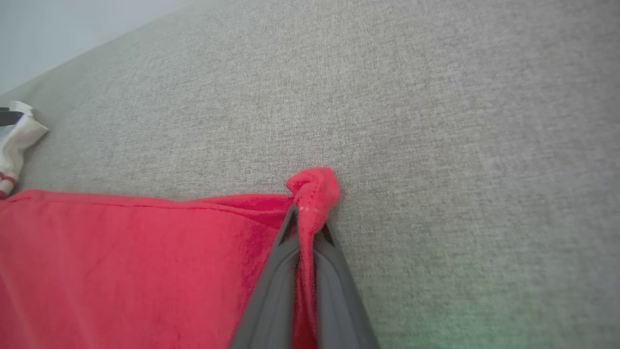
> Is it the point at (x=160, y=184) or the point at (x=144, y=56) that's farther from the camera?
the point at (x=144, y=56)
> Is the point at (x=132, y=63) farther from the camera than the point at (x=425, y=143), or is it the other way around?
the point at (x=132, y=63)
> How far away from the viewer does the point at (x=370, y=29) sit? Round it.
12 cm
